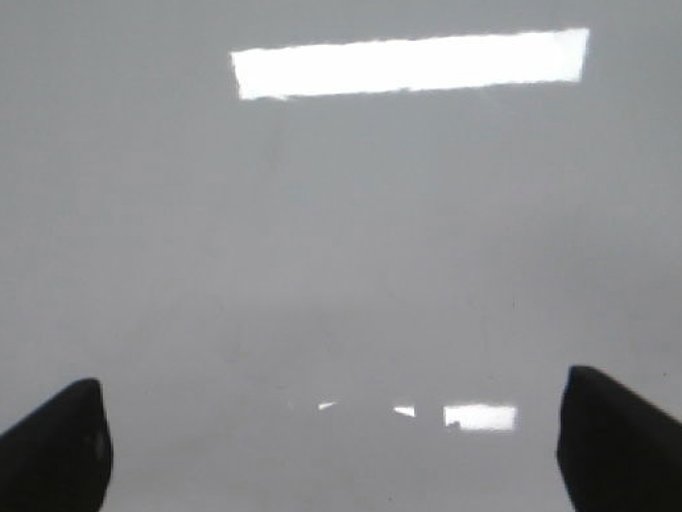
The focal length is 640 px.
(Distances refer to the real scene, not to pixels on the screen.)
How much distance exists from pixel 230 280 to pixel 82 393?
0.731 feet

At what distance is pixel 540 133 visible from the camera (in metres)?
0.334

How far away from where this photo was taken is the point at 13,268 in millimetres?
340

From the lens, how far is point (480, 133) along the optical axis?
1.102ft

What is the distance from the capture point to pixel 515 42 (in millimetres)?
338

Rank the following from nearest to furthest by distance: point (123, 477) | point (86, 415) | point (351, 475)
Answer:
point (123, 477)
point (86, 415)
point (351, 475)

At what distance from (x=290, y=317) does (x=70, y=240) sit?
0.404 ft

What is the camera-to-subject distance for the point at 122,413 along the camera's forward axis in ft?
1.085

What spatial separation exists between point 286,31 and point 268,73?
0.082 ft

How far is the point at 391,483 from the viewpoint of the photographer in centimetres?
32.2

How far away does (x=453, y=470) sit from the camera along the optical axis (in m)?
0.321

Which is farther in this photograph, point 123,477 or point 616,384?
point 616,384

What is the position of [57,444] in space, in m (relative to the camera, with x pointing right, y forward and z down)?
(-0.043, 0.099, 0.029)

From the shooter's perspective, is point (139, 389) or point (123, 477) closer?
point (123, 477)

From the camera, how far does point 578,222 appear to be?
32.9 centimetres

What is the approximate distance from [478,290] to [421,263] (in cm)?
3.2

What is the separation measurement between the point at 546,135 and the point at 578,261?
0.067 metres

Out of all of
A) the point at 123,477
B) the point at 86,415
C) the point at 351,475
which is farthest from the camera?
the point at 351,475

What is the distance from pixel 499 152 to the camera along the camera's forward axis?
0.334m

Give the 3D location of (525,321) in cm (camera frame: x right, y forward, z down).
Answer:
(9.3, 32.6, 3.3)

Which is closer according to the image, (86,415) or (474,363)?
(86,415)

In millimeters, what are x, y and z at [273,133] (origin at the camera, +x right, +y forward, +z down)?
(-36, 341, -65)

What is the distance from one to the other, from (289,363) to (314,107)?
0.441ft
